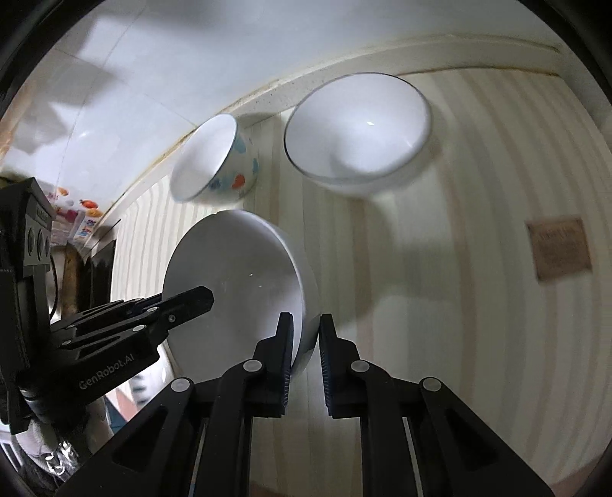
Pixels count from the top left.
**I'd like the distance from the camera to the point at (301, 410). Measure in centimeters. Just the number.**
18.3

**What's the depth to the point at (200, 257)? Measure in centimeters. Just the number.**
15.6

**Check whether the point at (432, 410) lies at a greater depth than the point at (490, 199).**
Nope

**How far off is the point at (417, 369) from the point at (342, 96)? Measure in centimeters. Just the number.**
22.6

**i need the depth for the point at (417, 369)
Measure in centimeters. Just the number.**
14.8

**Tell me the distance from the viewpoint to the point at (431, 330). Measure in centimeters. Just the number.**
14.9

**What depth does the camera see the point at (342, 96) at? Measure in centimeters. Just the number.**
16.2

